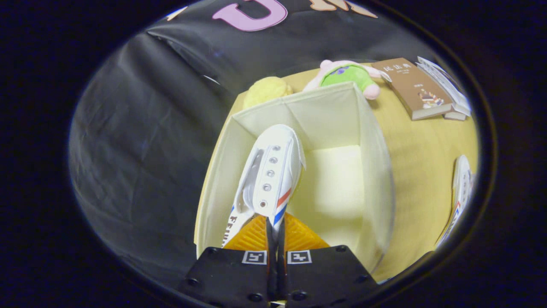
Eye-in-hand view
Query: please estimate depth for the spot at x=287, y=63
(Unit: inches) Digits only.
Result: 21.6
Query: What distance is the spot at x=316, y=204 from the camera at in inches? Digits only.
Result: 9.7
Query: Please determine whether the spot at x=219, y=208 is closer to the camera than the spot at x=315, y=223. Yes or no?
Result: yes
